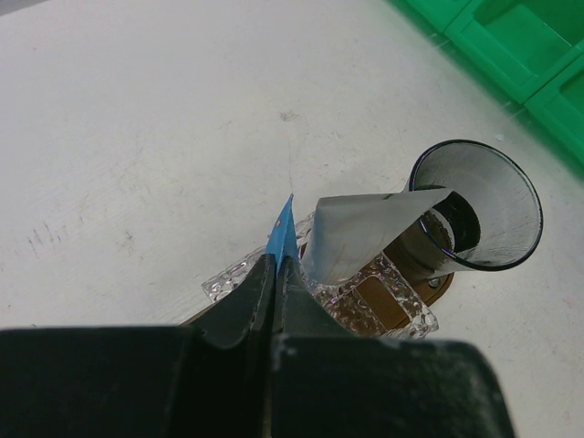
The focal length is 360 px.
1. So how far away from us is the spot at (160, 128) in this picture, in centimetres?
I'd estimate 34.7 cm.
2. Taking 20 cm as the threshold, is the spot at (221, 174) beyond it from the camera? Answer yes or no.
Yes.
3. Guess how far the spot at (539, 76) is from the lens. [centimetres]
Approximately 37.0 cm.
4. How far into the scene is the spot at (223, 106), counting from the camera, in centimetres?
I'd say 36.6 cm.
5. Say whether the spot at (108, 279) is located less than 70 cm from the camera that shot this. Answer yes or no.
Yes.
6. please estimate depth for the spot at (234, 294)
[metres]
0.099 m.
